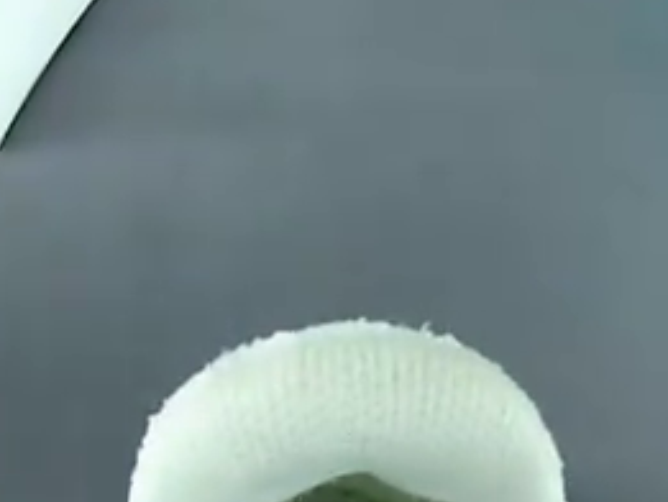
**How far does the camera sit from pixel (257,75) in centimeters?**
~23.6 centimeters

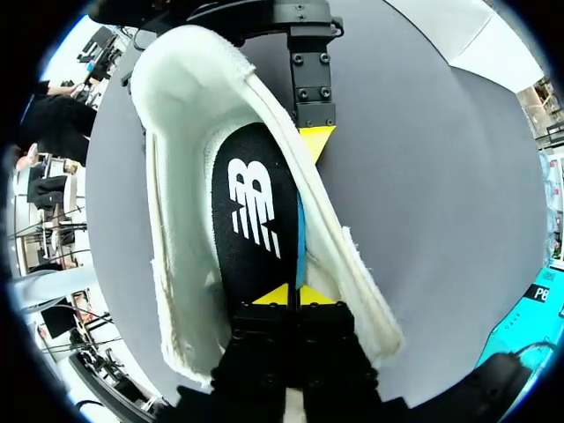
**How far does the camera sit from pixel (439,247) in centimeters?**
~13.1 centimeters

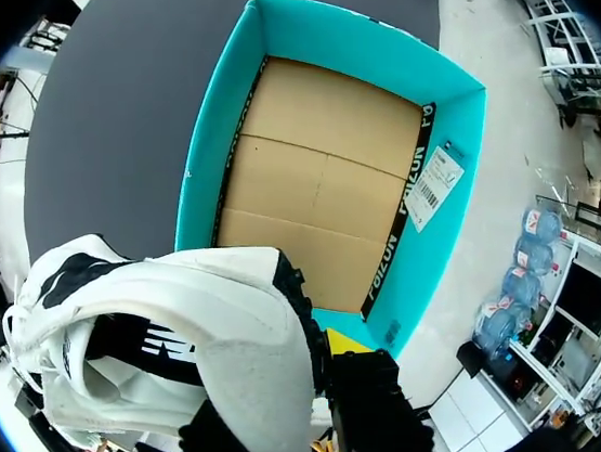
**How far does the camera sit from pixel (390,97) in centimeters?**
~30.8 centimeters

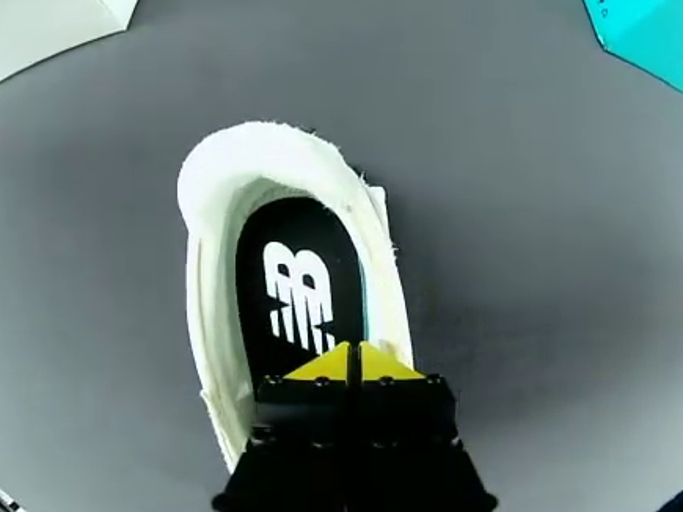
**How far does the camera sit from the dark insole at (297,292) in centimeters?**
~14.9 centimeters

